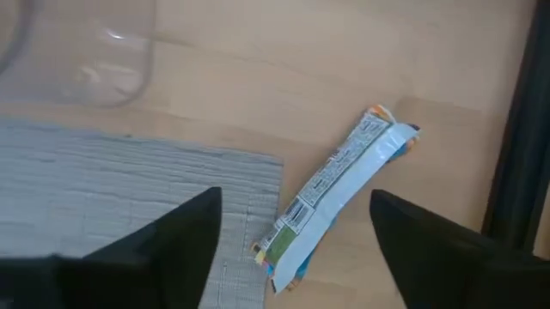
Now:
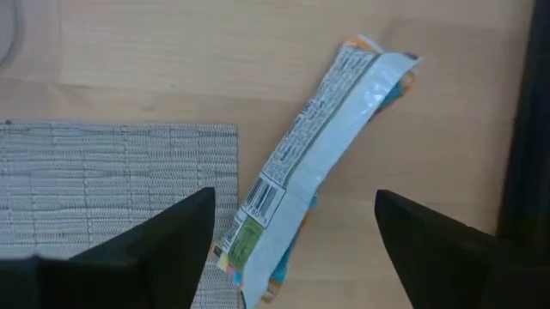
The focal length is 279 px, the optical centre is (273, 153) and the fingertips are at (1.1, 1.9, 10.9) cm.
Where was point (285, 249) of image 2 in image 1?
[309, 253]
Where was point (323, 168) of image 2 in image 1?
[344, 198]
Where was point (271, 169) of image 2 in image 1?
[306, 193]
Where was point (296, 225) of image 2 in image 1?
[319, 237]
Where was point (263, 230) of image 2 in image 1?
[295, 236]
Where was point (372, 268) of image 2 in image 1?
[372, 281]
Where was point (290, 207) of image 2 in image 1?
[316, 222]
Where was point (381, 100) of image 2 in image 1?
[390, 155]
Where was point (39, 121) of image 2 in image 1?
[149, 138]
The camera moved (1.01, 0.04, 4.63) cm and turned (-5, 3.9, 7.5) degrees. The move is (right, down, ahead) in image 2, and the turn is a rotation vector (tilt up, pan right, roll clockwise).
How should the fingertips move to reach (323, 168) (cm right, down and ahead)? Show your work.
Same point in image 1: (344, 198)
Lens distortion: small
Corrected for the turn = (344, 198) rotated by (5, -3.9, -7.5) degrees = (327, 165)
Parallax in x = 327 - 323 = 4 px, too small to triangulate
Depth by eye ≈ 9.2 cm
Right of the camera = (x - centre x) * depth / focal length = (323 - 273) * 9.2 / 279 = 1.6 cm
Down from the camera = (y - centre y) * depth / focal length = (168 - 153) * 9.2 / 279 = 0.5 cm
From the fingertips = (right, down, depth) - fingertips = (1.6, 0.5, 9.2) - (1.1, 1.9, 10.9) = (0.5, -1.4, -1.7) cm
Would the fingertips close on that exact spot? no
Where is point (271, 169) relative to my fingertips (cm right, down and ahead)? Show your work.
Same point in image 1: (306, 193)
Lens distortion: small
Corrected for the turn = (306, 193) rotated by (5, -3.9, -7.5) degrees = (290, 165)
Parallax in x = 290 - 271 = 19 px
Pixels from centre = 290 - 273 = 17 px
Depth = (focal length * move right - pixels from centre * move ahead) / parallax = (279 * 1.01 - 17 * 4.63) / 19 = (281.79 - 78.71) / 19 = 203.08 / 19 = 10.7 cm
Right of the camera = (x - centre x) * depth / focal length = (271 - 273) * 10.7 / 279 = -0.1 cm
Down from the camera = (y - centre y) * depth / focal length = (169 - 153) * 10.7 / 279 = 0.6 cm
From the fingertips = (right, down, depth) - fingertips = (-0.1, 0.6, 10.7) - (1.1, 1.9, 10.9) = (-1.2, -1.3, -0.2) cm
Would the fingertips close on that exact spot? maybe
